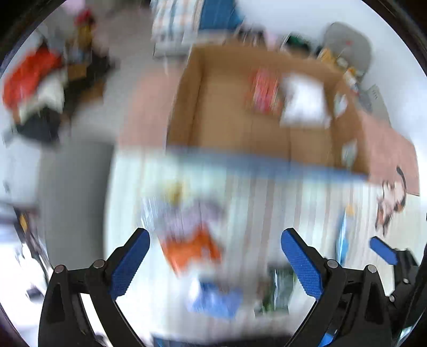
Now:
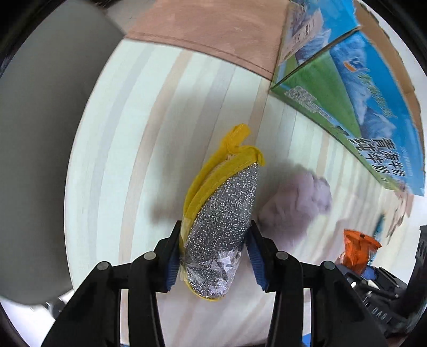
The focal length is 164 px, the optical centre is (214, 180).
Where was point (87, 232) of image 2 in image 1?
[119, 238]
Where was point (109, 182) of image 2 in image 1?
[127, 216]
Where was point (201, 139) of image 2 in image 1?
[156, 195]
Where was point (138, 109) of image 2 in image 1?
[133, 187]
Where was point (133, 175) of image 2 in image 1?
[135, 212]
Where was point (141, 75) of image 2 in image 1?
[131, 172]
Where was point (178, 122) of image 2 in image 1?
[147, 190]
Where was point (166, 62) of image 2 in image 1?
[139, 164]
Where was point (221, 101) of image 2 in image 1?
[161, 177]
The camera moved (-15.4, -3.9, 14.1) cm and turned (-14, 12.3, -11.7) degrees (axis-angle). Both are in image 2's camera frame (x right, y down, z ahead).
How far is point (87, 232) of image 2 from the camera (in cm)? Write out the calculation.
Match in image 1: (119, 238)
Lens distortion: too large to triangulate
Estimated depth ≈ 10.7 cm
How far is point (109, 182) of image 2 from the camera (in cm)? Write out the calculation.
Match in image 1: (127, 216)
Lens distortion: too large to triangulate
Estimated depth ≈ 10.8 cm
